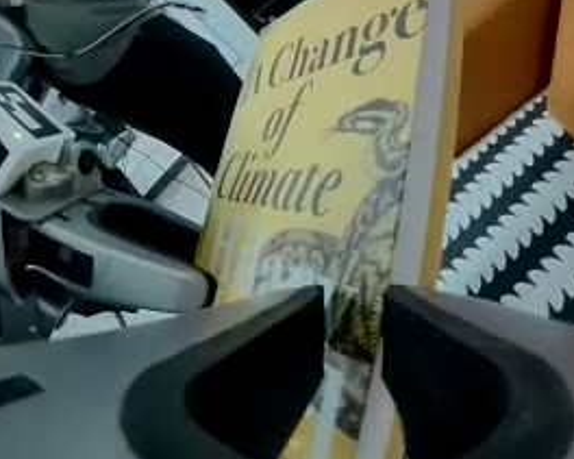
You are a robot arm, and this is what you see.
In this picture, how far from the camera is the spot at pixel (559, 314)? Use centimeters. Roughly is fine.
23 cm
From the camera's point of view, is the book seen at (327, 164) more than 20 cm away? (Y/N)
N
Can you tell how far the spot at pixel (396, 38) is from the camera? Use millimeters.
105 mm
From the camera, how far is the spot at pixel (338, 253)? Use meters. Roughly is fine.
0.12 m
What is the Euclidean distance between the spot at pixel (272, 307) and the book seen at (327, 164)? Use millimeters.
58 mm
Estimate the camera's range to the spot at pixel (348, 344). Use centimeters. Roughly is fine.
12 cm
